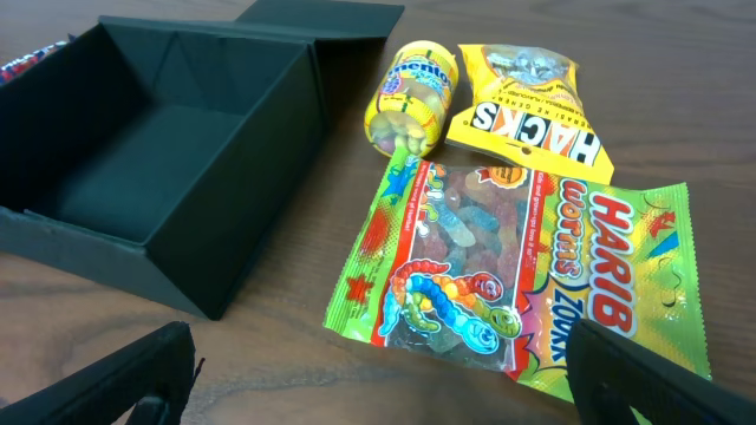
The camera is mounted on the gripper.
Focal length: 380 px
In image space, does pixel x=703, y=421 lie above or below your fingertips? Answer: below
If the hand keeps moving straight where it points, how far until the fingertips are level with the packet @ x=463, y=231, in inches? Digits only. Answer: 4.8
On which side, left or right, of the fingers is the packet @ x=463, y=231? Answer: right
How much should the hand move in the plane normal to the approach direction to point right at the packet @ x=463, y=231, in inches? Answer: right by 2.0, down by 1.2
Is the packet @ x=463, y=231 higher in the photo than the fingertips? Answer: yes
